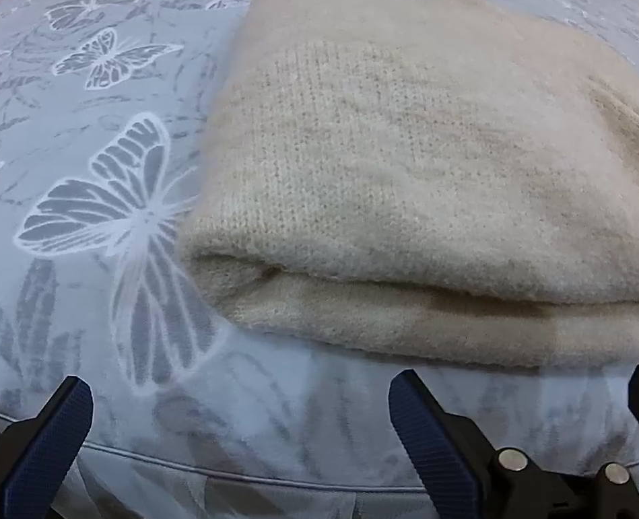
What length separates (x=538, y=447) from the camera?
140mm

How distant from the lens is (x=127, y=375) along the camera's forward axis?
14.3 cm

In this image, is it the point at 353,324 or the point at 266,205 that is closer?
the point at 266,205

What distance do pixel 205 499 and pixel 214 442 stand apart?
0.028m

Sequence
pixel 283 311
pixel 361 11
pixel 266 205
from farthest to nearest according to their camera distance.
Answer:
pixel 361 11
pixel 283 311
pixel 266 205

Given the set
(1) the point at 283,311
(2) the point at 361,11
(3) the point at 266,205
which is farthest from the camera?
(2) the point at 361,11

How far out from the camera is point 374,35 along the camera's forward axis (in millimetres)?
139

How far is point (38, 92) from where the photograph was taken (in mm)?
249

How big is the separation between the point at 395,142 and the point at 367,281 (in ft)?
0.143

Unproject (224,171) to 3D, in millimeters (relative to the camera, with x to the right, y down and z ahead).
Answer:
(-28, -26, 119)

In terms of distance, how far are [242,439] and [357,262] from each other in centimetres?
7.8

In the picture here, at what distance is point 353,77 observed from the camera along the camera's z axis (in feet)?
0.412

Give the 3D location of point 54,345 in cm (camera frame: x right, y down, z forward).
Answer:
(-10.9, 3.7, 14.5)

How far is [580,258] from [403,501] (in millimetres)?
107

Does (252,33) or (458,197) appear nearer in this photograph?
(458,197)

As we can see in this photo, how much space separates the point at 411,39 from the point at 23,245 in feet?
0.661

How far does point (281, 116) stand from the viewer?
12.0cm

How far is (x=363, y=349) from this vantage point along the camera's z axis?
141mm

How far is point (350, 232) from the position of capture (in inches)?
4.57

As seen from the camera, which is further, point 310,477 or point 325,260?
point 310,477

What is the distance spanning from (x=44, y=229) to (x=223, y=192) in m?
0.124

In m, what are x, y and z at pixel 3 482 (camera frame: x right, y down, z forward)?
(-0.055, 0.042, 0.051)

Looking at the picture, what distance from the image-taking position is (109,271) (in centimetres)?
16.3
